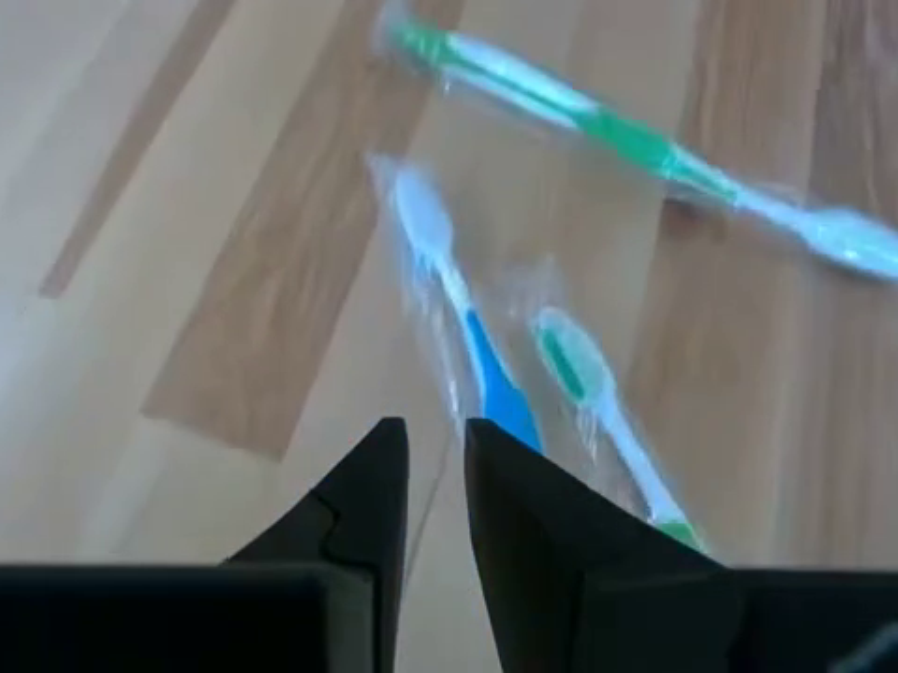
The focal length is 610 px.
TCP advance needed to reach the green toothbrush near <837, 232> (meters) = 0.092
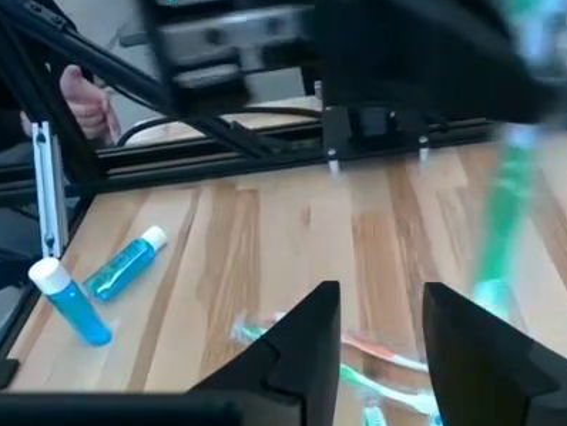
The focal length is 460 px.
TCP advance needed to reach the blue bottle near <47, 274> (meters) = 0.220
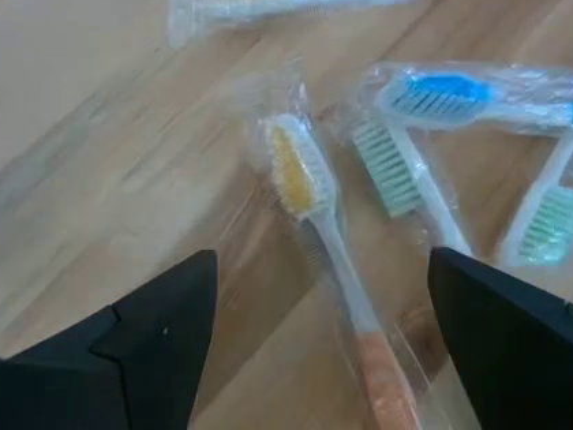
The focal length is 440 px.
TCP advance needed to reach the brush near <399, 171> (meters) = 0.028
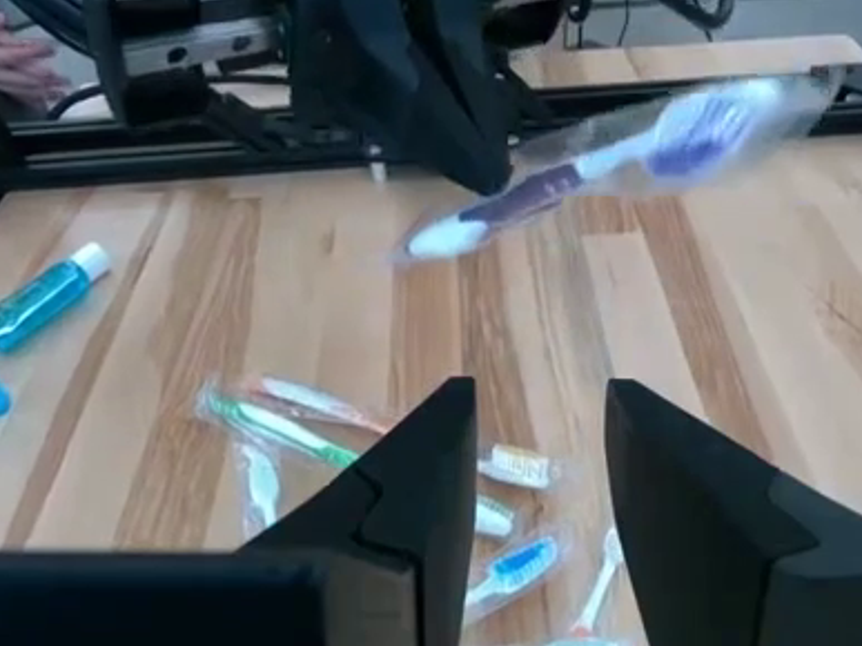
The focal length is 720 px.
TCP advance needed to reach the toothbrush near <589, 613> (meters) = 0.153
